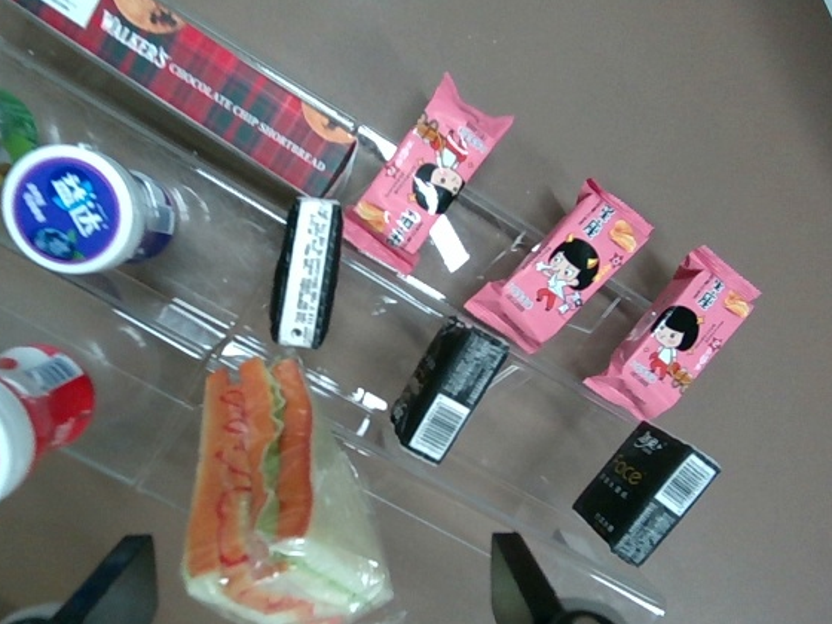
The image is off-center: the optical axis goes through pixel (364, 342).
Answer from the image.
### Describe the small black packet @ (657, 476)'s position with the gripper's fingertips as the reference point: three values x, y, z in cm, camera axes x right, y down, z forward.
(17.3, 2.1, 16.2)

